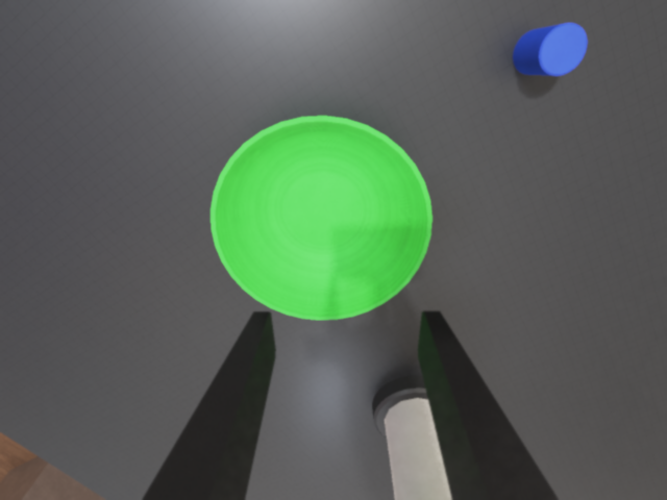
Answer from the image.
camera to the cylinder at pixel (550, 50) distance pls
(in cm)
21 cm or so.
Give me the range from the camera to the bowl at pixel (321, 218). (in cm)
It's 30 cm away.
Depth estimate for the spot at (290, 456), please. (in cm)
It's 45 cm away.
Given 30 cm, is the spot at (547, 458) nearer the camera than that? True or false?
false
